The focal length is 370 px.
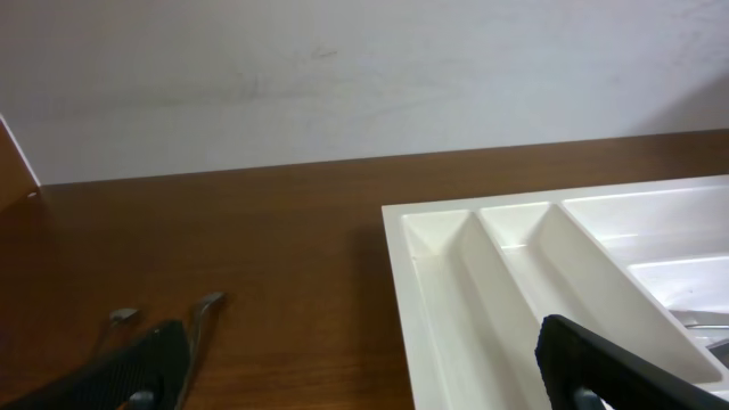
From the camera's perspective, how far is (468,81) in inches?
22.38

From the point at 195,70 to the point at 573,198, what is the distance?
0.536 meters

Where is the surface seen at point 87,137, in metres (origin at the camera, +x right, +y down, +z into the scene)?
(-0.453, -0.112, 0.595)

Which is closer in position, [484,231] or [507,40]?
[484,231]

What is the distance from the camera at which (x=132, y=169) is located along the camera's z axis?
2.040 feet

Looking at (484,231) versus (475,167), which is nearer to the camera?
(484,231)

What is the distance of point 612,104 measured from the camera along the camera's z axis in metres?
0.593

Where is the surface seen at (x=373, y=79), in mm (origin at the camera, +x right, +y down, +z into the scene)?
(11, -193, 562)

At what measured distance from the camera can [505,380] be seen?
264 millimetres

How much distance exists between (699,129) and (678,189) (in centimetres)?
36.6

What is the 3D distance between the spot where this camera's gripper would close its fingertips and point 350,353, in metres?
0.210

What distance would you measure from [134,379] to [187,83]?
57.8cm

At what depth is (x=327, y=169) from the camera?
1.946 ft

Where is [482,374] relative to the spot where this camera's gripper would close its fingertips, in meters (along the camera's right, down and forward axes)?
(0.086, 0.090, 0.174)

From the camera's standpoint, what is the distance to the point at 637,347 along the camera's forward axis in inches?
10.05

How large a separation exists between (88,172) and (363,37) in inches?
20.25

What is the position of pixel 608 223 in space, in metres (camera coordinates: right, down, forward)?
(0.252, 0.019, 0.381)

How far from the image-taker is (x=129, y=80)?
55.4 centimetres

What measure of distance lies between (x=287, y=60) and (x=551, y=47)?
0.395 meters

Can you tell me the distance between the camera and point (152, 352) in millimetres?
80

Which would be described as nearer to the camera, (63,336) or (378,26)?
(63,336)

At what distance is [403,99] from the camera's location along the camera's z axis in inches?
22.78

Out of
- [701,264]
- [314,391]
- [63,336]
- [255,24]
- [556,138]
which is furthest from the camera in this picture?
[556,138]

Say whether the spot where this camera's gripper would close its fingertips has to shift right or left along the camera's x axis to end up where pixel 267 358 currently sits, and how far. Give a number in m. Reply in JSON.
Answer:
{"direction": "left", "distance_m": 0.077}

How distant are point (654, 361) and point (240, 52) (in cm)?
58.0

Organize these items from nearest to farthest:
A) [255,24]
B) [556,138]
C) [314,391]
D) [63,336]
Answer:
1. [314,391]
2. [63,336]
3. [255,24]
4. [556,138]

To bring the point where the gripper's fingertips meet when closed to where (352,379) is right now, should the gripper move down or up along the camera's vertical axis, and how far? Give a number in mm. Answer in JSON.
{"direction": "down", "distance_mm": 93}
